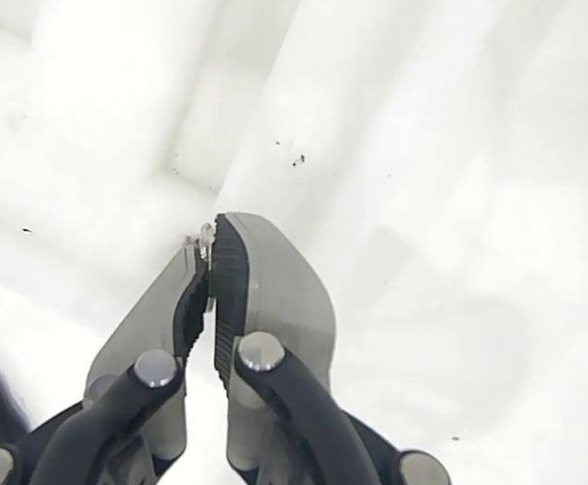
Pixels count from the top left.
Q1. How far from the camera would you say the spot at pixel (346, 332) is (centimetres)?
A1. 19.6

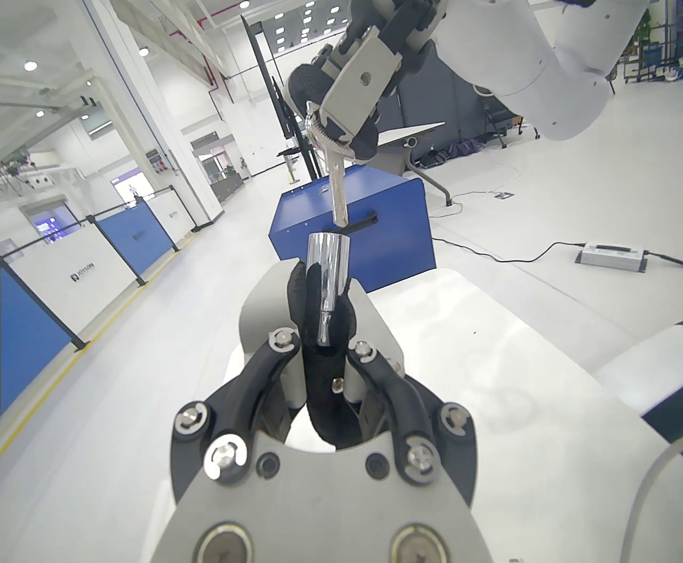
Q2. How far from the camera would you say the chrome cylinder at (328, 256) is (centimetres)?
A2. 11.8

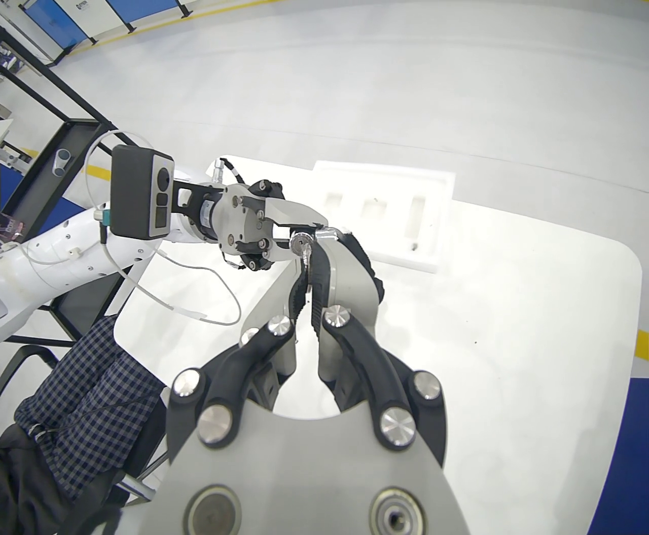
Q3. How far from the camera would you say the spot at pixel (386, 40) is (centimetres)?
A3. 170.4

